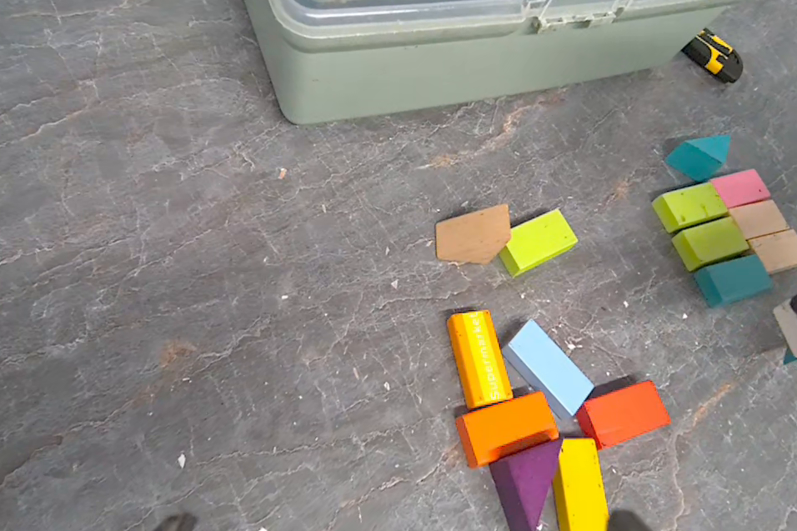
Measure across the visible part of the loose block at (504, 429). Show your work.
True span ~ 6.2 cm
Opposite edges: (463, 443), (552, 414)
Span in pixels = sqrt((552 - 463)**2 + (443 - 414)**2) = 94 px
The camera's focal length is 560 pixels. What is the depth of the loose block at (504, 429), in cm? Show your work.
Depth = focal length * true span / span in pixels = 560 * 6.2 / 94 = 36.9 cm
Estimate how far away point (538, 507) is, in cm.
32.3
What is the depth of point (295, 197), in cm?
40.3
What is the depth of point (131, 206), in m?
0.370
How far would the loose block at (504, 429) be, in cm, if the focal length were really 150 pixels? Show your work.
Depth = focal length * true span / span in pixels = 150 * 6.2 / 94 = 9.9 cm
